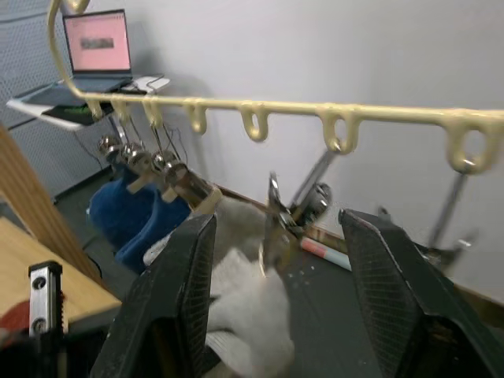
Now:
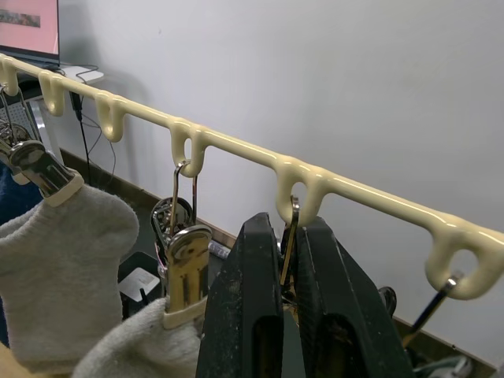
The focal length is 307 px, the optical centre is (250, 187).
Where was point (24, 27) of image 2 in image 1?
[101, 50]
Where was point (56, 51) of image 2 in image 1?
[128, 66]
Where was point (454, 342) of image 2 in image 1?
out of view
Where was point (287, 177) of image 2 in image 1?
moved
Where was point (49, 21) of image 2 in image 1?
[120, 41]
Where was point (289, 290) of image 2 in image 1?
on the gripper
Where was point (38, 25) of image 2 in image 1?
[112, 46]
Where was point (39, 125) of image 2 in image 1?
[121, 134]
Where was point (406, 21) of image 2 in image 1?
out of view
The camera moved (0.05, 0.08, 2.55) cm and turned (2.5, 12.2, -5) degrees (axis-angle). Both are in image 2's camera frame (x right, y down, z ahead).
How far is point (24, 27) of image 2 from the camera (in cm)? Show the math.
Same point in image 1: (101, 50)
Lens distortion: small
Corrected for the turn = (101, 50) rotated by (-2.5, -12.2, 5) degrees = (28, 32)
Parallax in y = 32 - 27 = 5 px, too small to triangulate
Estimated depth: about 98.2 cm
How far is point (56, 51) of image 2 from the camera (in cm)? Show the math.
Same point in image 1: (128, 66)
Lens distortion: small
Corrected for the turn = (128, 66) rotated by (-2.5, -12.2, 5) degrees = (59, 55)
Parallax in y = 55 - 51 = 4 px, too small to triangulate
Estimated depth: about 97.4 cm
